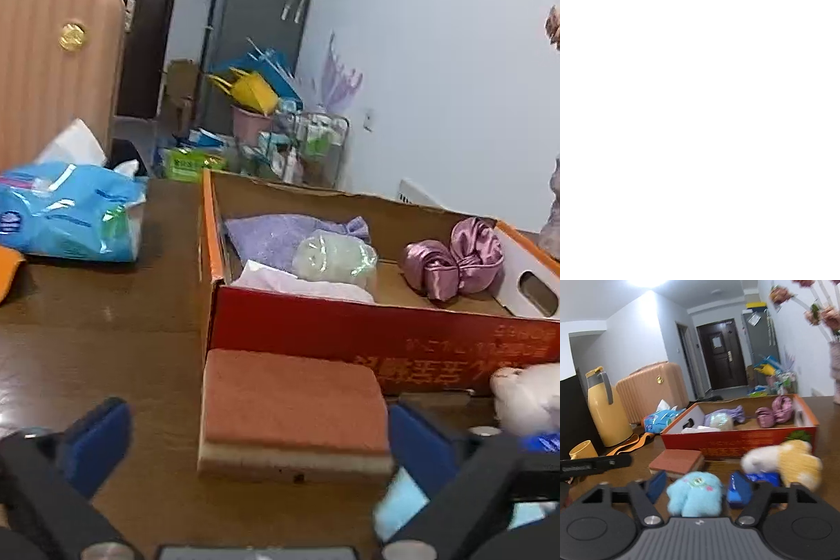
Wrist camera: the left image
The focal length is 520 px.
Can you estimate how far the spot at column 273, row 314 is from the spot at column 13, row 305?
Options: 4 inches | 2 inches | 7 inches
7 inches
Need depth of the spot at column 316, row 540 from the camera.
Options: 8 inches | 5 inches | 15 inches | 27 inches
8 inches
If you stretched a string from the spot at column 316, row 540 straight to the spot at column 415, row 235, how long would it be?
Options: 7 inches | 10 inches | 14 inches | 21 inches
14 inches
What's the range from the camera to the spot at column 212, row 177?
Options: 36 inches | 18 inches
18 inches
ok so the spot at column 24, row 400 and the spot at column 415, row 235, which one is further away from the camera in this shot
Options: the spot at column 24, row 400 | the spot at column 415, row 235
the spot at column 415, row 235
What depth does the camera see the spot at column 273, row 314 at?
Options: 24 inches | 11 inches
11 inches
